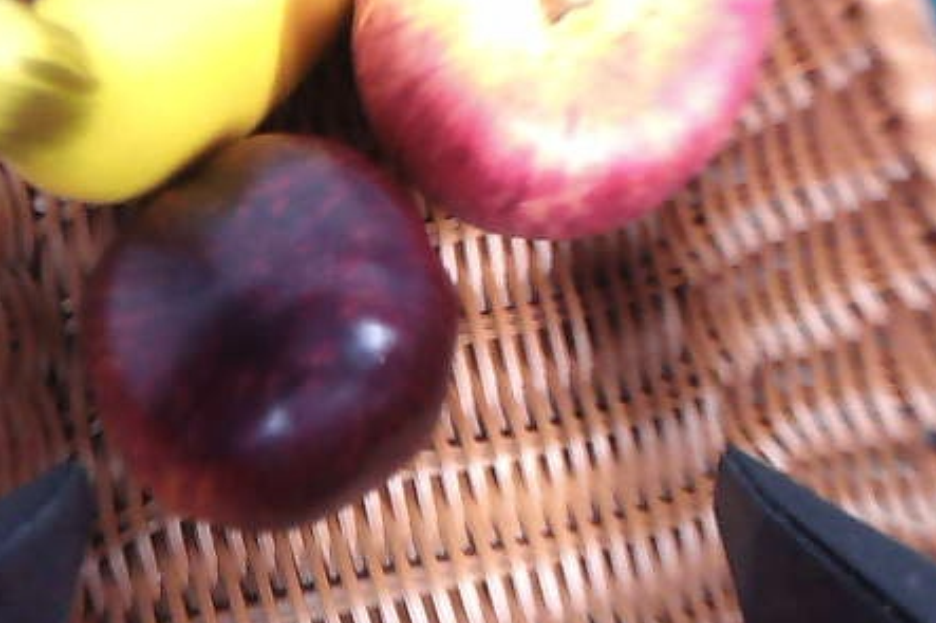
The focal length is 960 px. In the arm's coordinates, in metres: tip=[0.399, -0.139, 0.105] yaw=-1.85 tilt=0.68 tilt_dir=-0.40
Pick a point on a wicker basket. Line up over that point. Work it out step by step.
Wicker basket: at (624, 444)
Where the gripper would land: (377, 512)
Error right in the picture ~ 0.051 m
Error up in the picture ~ 0.015 m
Picture right, in the arm's axes = (cos(yaw), sin(yaw)) = (cos(-1.85), sin(-1.85)) = (-0.276, -0.961)
Picture up, in the arm's axes = (-sin(yaw), cos(yaw)) = (0.961, -0.276)
Move = error right * picture right + error up * picture up = 0.051 * (-0.276, -0.961) + 0.015 * (0.961, -0.276) = (0.000, -0.053) m
Target = tip + move = (0.399, -0.139) + (0.000, -0.053) = (0.399, -0.192) m
Distance to move = sqrt(0.000**2 + (-0.053)**2) = 0.053 m
Already lined up (within 0.02 m)? 0.053 >= 0.02, so no
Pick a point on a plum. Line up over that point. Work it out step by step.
Plum: at (269, 326)
Where the gripper would land: (377, 512)
Error right in the picture ~ -0.020 m
Error up in the picture ~ 0.021 m
Picture right, in the arm's axes = (cos(yaw), sin(yaw)) = (cos(-1.85), sin(-1.85)) = (-0.276, -0.961)
Picture up, in the arm's axes = (-sin(yaw), cos(yaw)) = (0.961, -0.276)
Move = error right * picture right + error up * picture up = -0.020 * (-0.276, -0.961) + 0.021 * (0.961, -0.276) = (0.026, 0.013) m
Target = tip + move = (0.399, -0.139) + (0.026, 0.013) = (0.425, -0.126) m
Distance to move = sqrt(0.026**2 + 0.013**2) = 0.029 m
Already lined up (within 0.02 m)? 0.029 >= 0.02, so no
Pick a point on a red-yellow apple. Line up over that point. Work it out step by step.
Red-yellow apple: at (560, 7)
Where the gripper would land: (377, 512)
Error right in the picture ~ 0.023 m
Error up in the picture ~ 0.072 m
Picture right, in the arm's axes = (cos(yaw), sin(yaw)) = (cos(-1.85), sin(-1.85)) = (-0.276, -0.961)
Picture up, in the arm's axes = (-sin(yaw), cos(yaw)) = (0.961, -0.276)
Move = error right * picture right + error up * picture up = 0.023 * (-0.276, -0.961) + 0.072 * (0.961, -0.276) = (0.063, -0.042) m
Target = tip + move = (0.399, -0.139) + (0.063, -0.042) = (0.462, -0.181) m
Distance to move = sqrt(0.063**2 + (-0.042)**2) = 0.076 m
Already lined up (within 0.02 m)? 0.076 >= 0.02, so no
